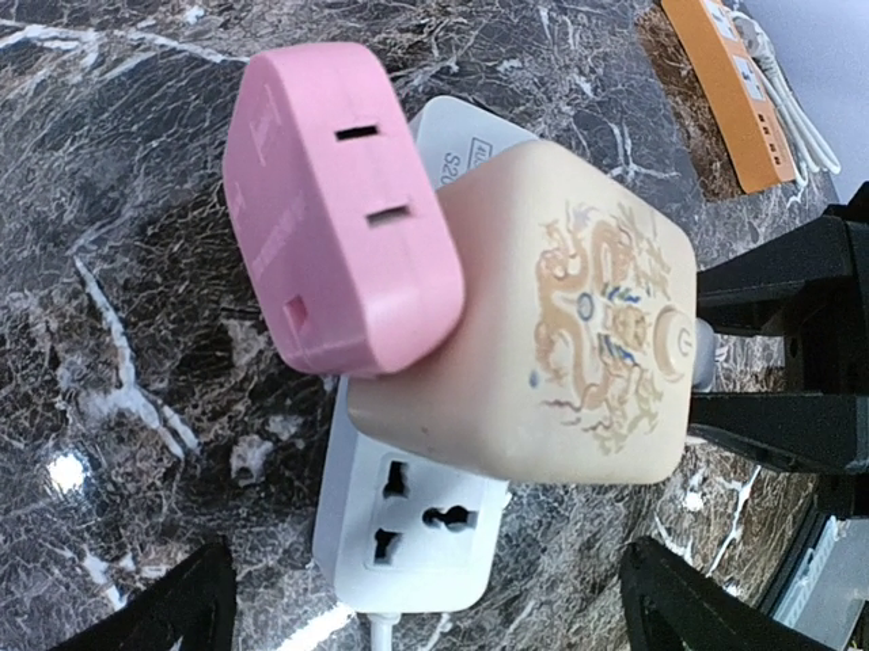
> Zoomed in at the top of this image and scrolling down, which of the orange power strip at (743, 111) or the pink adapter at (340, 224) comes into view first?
the orange power strip
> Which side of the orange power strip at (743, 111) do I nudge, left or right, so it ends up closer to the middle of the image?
right
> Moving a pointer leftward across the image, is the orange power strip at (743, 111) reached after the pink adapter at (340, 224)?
no
